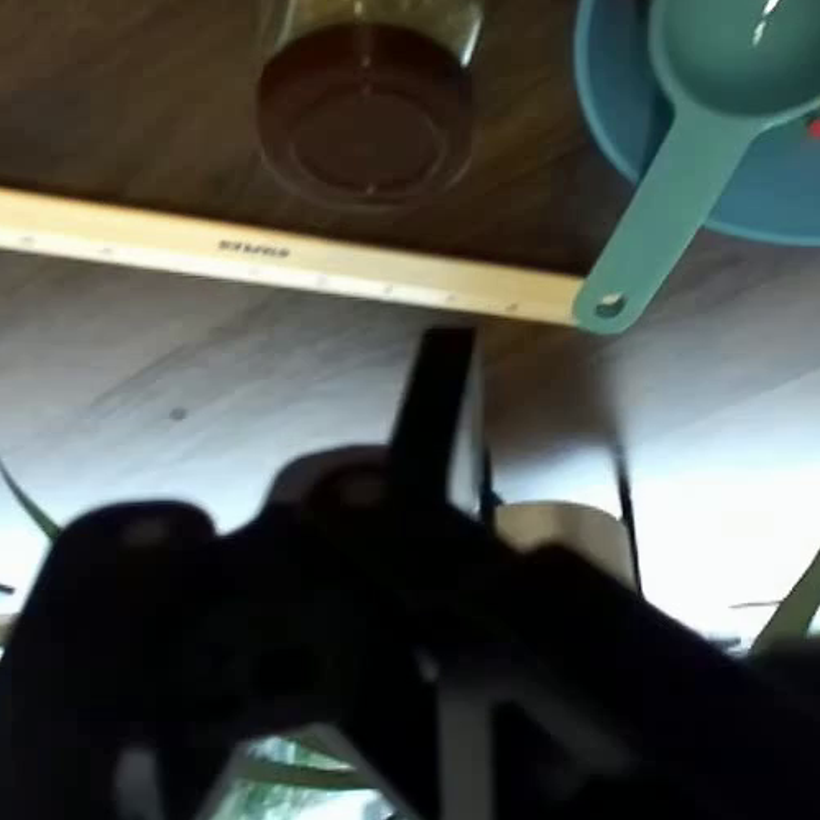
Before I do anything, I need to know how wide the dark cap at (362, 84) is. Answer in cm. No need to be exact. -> approx. 4 cm
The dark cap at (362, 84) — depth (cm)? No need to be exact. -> approx. 22 cm
